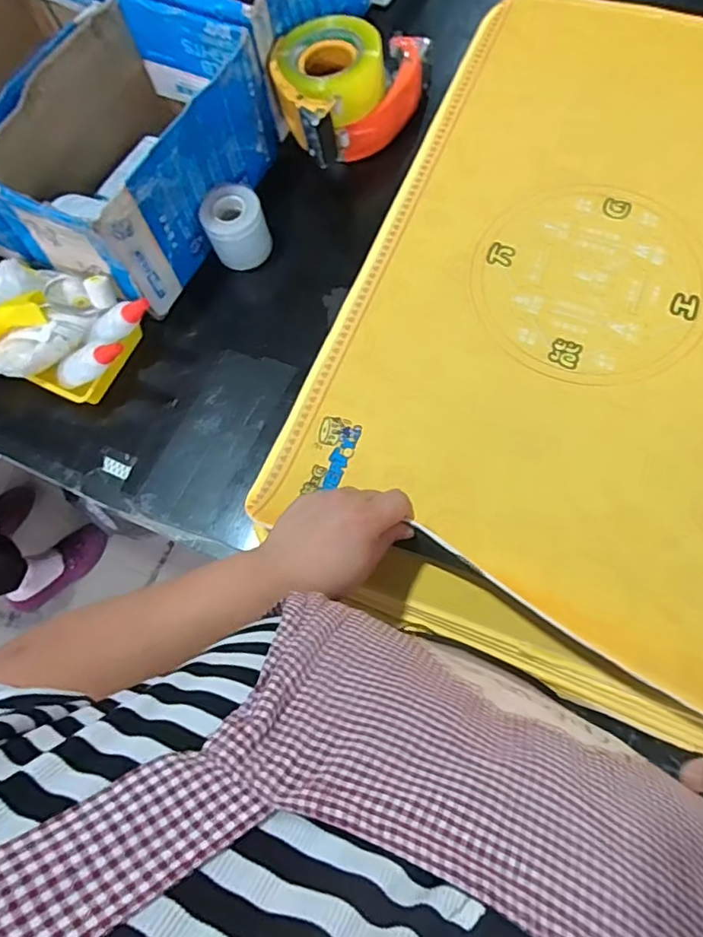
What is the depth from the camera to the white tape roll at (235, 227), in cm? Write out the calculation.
Opposite edges: (221, 185), (249, 270)
Physical span across the view ≈ 10.2 cm
Span in pixels = √((249 - 221)² + (270 - 185)²) = 89 px
Focal length ≈ 570 px
Depth = focal length × physical span / span in pixels = 570 × 10.2 / 89 = 65.3 cm
